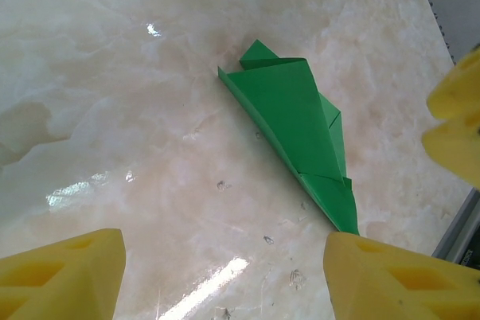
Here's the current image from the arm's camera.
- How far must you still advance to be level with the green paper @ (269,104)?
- 13.9 centimetres or so.
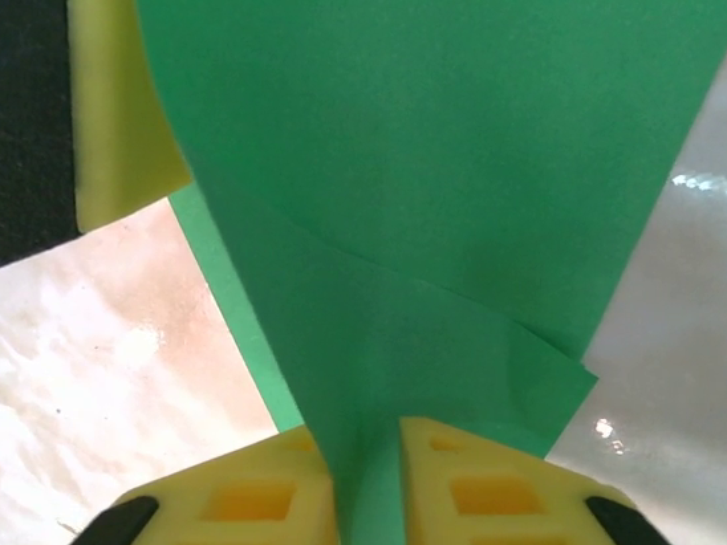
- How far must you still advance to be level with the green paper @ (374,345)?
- 0.7 centimetres or so.
